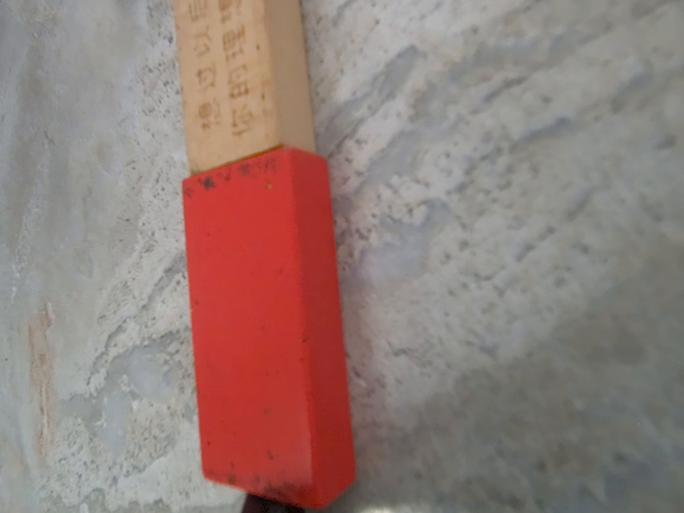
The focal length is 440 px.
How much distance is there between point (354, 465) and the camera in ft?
0.285

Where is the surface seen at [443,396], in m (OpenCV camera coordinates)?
(0.017, 0.023, 0.082)

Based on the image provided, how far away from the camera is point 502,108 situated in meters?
0.078

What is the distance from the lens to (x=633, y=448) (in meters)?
0.070

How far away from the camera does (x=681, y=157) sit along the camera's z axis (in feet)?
0.223

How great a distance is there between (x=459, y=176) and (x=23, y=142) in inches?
6.55

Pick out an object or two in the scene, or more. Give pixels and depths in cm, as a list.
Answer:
- natural wood bar [238, 16]: 8.5 cm
- red block [267, 329]: 8.1 cm

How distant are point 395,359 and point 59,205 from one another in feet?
0.425

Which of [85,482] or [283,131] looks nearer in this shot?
[283,131]

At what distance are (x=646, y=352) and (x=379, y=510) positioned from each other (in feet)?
0.170

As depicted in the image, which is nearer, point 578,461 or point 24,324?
point 578,461

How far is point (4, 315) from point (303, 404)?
0.520 ft

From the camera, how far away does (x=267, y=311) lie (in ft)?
0.266

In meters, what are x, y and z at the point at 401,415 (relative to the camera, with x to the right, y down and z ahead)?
(0.010, 0.028, 0.086)

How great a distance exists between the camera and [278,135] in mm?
81

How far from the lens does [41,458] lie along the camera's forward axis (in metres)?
0.151

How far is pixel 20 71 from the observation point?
0.158 meters

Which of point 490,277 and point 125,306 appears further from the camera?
point 125,306
